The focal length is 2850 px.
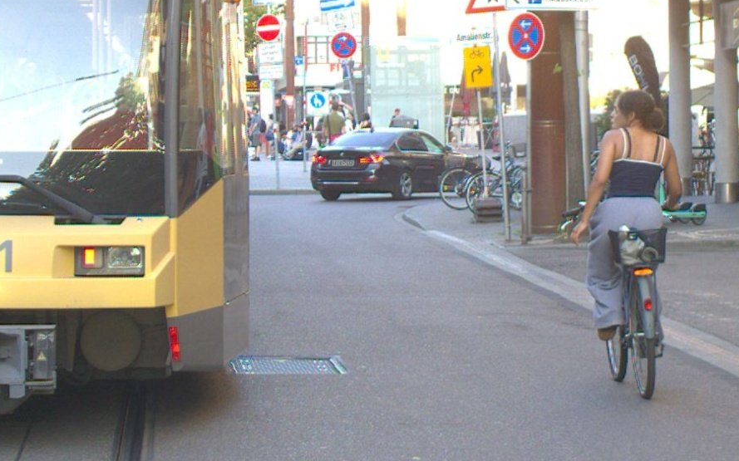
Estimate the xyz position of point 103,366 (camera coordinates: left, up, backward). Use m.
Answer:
(1.37, -0.70, -14.60)

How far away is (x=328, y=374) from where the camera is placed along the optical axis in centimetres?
1771

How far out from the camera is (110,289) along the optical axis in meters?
13.2

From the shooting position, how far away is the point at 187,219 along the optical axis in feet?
43.3

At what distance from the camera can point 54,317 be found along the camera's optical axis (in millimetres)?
12928

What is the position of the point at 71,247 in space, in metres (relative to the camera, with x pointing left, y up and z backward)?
(1.36, -0.08, -13.00)

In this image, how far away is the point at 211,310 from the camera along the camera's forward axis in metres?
13.6

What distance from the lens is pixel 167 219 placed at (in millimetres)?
13369

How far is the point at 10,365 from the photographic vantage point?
1280cm

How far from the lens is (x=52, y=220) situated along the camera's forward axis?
13152 mm

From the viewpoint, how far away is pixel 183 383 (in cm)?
1547

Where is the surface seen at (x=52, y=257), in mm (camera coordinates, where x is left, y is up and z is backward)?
(1447, -120, -12984)
